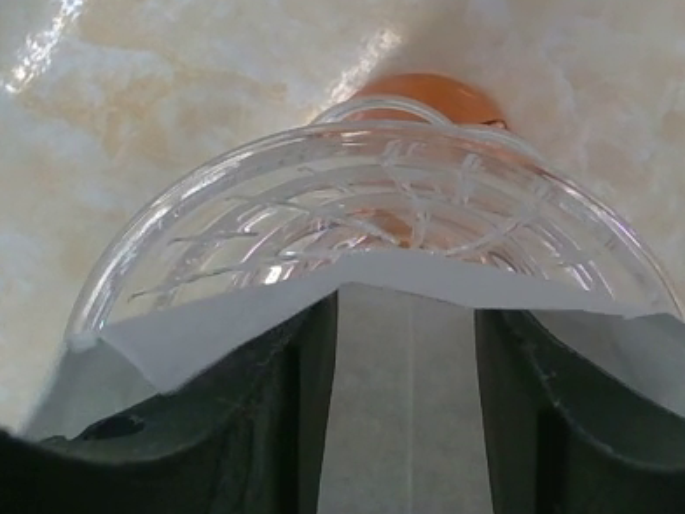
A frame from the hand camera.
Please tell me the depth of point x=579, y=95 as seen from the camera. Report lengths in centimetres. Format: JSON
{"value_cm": 28.5}
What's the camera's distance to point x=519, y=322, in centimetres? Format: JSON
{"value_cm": 11.3}
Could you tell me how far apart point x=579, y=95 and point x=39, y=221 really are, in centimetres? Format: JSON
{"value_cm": 25.6}
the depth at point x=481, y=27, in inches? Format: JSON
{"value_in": 11.1}
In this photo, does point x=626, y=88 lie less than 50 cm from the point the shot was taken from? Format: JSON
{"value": true}
